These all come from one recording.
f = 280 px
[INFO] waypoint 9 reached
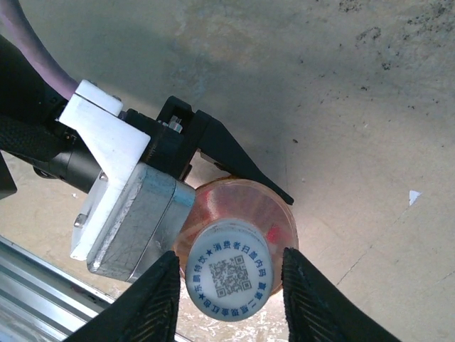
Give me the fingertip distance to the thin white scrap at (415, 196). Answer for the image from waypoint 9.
Measured at the fingertips, my distance to the thin white scrap at (415, 196) is 22.9 centimetres.

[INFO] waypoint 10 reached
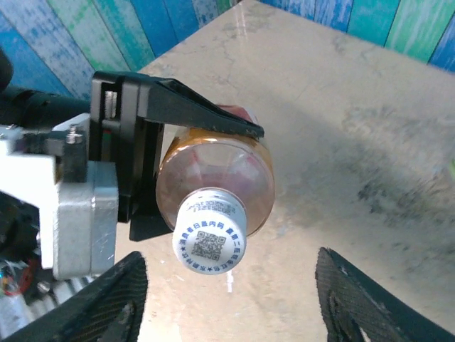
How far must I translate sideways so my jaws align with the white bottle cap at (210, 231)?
The horizontal offset in the image from the tool tip to the white bottle cap at (210, 231) is 0.8 centimetres to the left.

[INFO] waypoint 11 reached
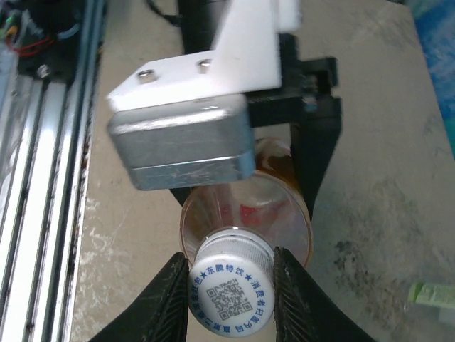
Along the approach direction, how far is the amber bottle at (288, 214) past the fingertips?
To be level with the amber bottle at (288, 214), the gripper must still advance 3.4 centimetres.

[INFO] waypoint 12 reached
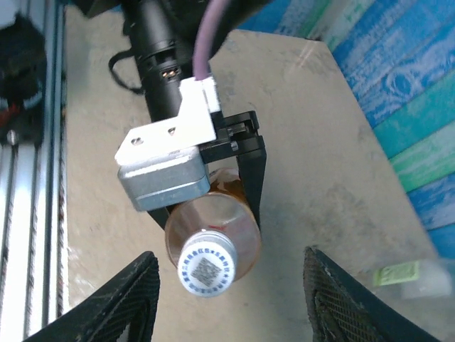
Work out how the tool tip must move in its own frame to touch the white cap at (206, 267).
The move that takes the tool tip to the white cap at (206, 267), in its own frame, is 1.2 centimetres to the left, 3.5 centimetres down and 3.1 centimetres forward.

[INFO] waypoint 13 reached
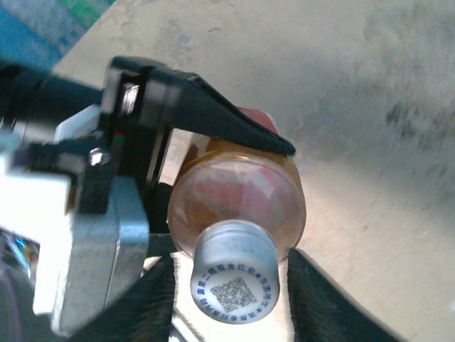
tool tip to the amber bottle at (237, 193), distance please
Distance from the claw tips to the amber bottle at (237, 193) is estimated at 3.3 centimetres.

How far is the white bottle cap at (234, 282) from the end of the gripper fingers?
Distance from the fingertips to the white bottle cap at (234, 282): 1.0 centimetres.

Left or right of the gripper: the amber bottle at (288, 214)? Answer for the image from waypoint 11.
Relative to the gripper, the amber bottle at (288, 214) is on the right.

